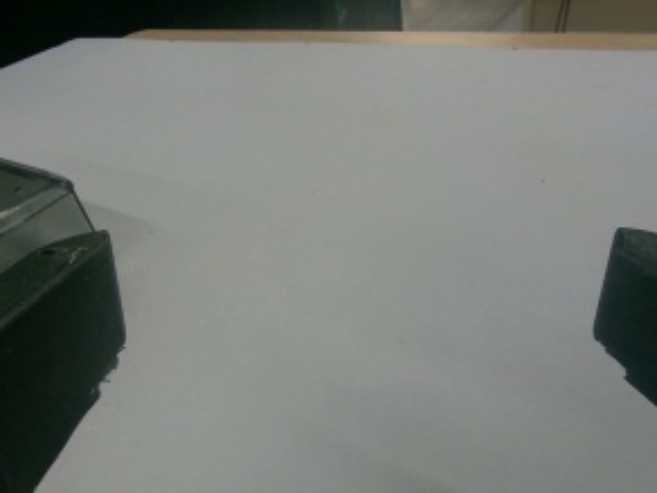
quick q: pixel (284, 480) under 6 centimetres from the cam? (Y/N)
N.
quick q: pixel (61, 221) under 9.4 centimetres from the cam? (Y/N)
N.
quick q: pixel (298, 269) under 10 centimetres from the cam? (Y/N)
N.
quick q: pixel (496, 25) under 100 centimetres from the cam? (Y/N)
N.
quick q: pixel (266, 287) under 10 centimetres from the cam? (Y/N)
N.
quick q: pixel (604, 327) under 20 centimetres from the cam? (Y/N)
Y.
